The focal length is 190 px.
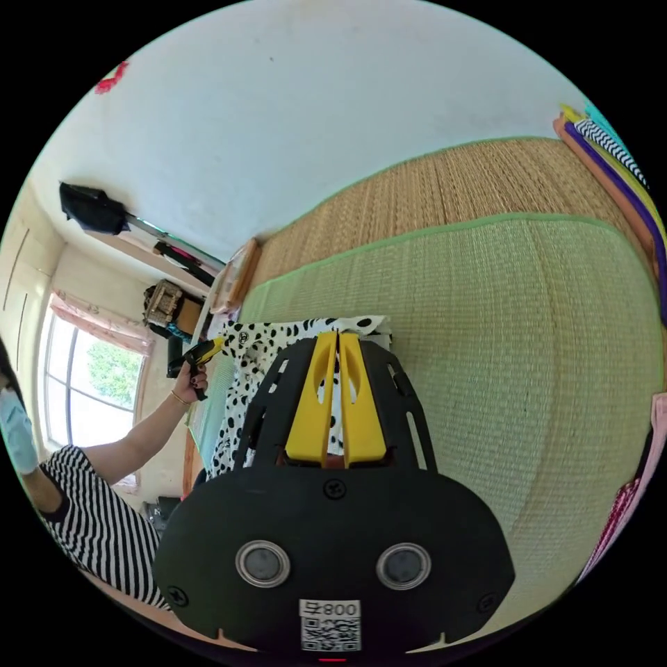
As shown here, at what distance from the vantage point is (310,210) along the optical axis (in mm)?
531

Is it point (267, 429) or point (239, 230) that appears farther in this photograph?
point (239, 230)

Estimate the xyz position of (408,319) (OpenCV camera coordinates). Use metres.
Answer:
(0.091, -0.024, 0.230)

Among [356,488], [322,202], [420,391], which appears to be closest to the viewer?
[356,488]

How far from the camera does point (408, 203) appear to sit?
0.910 feet

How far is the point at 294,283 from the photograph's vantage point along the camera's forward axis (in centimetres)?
44.7

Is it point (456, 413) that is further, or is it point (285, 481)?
point (456, 413)

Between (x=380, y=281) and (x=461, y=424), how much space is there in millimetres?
216

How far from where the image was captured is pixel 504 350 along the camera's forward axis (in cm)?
14.4

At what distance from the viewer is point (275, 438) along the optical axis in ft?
0.202

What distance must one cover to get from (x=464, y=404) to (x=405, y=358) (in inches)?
3.37

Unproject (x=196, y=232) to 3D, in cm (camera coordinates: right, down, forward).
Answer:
(-68.0, -52.5, 73.0)

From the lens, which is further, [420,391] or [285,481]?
[420,391]

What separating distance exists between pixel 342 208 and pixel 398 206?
17.0cm

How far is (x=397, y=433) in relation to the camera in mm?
64

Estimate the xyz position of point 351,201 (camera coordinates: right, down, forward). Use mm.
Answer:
(39, -326, 394)

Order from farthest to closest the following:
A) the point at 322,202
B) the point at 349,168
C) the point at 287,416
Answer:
the point at 322,202 > the point at 349,168 > the point at 287,416

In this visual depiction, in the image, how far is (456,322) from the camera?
187 mm

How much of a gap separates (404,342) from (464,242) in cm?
15.7

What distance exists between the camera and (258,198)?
1.680ft

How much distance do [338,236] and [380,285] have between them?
19.0 cm

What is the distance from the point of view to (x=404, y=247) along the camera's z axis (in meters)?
0.262

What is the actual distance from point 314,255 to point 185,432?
3.143m
